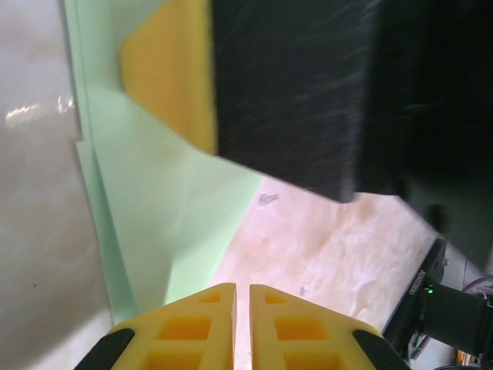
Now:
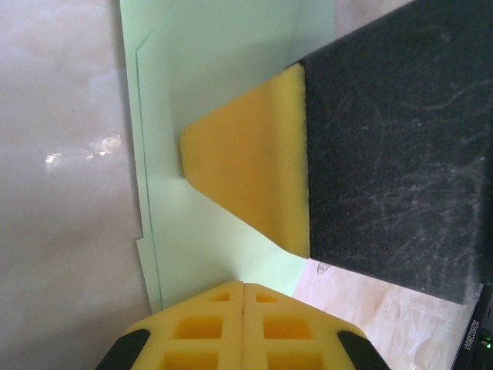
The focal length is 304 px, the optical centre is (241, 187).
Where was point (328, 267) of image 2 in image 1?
[270, 199]
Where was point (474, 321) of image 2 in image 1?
[422, 271]
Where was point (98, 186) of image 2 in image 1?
[33, 84]
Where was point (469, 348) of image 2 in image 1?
[413, 293]
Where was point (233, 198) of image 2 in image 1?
[160, 101]
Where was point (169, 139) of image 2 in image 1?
[107, 49]
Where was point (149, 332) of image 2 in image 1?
on the gripper
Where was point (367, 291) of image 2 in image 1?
[312, 228]
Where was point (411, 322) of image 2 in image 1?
[356, 264]
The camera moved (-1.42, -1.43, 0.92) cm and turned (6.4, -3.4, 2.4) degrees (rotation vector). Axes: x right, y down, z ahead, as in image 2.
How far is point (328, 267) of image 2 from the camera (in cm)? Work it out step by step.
Match in image 1: (270, 199)
Lens distortion: small
Without the rotation = (270, 199) rotated by (-6.4, 3.4, -2.4) degrees = (290, 232)
Parallax in x = 290 - 328 = -38 px
Pixels from centre = 290 - 241 = 49 px
Depth = (focal length × move right - pixels from centre × move ahead) / parallax = (304 × (-1.42) - 49 × 0.92) / (-38) = (-431.68 - 45.08) / (-38) = -476.76 / (-38) = 12.5 cm
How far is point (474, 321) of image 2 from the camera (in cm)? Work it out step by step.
Match in image 1: (422, 271)
Lens distortion: small
Without the rotation = (422, 271) rotated by (-6.4, 3.4, -2.4) degrees = (459, 304)
Parallax in y = 304 - 321 = -17 px
Pixels from centre = 304 - 187 = 117 px
Depth = (focal length × move down - pixels from centre × move ahead) / parallax = (304 × (-1.43) - 117 × 0.92) / (-17) = (-434.72 - 107.64) / (-17) = -542.36 / (-17) = 31.9 cm
